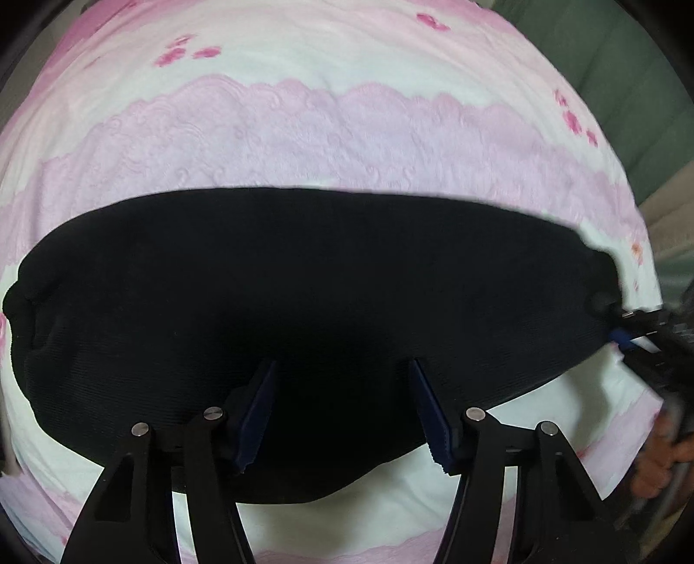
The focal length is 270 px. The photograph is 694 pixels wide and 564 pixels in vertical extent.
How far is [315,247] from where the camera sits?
5.34 inches

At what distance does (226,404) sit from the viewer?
0.264ft

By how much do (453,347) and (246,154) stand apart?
7.42 inches

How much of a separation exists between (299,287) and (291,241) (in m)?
0.026

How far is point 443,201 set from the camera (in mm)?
161

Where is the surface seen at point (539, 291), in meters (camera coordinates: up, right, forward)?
(0.002, 0.138, 0.150)

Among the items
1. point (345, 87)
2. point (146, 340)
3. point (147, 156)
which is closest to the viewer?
point (146, 340)

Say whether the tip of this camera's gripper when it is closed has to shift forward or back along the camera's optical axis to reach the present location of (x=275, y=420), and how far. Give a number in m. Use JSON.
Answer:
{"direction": "back", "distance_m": 0.021}

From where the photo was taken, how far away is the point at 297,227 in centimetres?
13.8

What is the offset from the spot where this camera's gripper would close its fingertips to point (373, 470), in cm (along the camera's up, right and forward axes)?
(-8.2, 2.0, 1.8)

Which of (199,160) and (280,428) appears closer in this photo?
(280,428)

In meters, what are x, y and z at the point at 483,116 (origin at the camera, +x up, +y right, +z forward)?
(0.183, 0.144, 0.201)

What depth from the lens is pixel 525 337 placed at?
0.138 metres

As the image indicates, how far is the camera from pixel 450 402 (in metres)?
0.082

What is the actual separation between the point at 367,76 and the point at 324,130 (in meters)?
0.089

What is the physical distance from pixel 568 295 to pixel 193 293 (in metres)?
0.254

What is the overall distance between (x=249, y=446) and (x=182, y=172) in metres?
0.186

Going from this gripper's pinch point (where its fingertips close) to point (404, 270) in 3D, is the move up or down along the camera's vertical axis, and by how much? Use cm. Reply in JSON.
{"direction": "up", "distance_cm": 4.8}

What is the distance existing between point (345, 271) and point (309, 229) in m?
0.030

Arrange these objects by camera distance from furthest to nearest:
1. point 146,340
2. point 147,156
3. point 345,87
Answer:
point 345,87 → point 147,156 → point 146,340

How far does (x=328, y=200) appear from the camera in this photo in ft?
0.480

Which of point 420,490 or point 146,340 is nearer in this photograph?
point 146,340

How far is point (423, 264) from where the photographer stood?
0.467 feet

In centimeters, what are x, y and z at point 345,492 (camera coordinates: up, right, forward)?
(-13.2, 0.1, 14.3)

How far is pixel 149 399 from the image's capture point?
9.9cm

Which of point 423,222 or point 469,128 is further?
point 469,128

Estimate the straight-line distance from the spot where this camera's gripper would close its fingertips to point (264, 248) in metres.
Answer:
0.071
